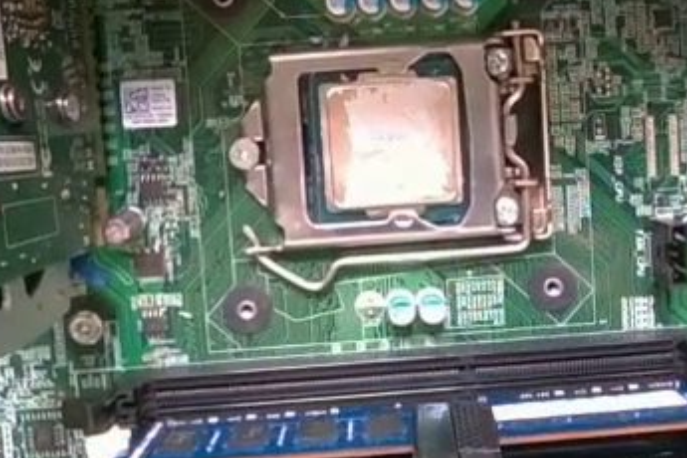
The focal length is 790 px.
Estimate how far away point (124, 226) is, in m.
0.178
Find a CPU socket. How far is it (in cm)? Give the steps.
Position in the image: (389, 152)
Edge pixels: (246, 177), (547, 147)
Span in the image = √((547 − 246)² + (177 − 147)²) = 302 px
True span ≈ 7.2 cm
Depth = focal length × true span / span in the image = 790 × 7.2 / 302 = 18.8 cm
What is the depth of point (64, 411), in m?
0.173
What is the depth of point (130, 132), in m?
0.188
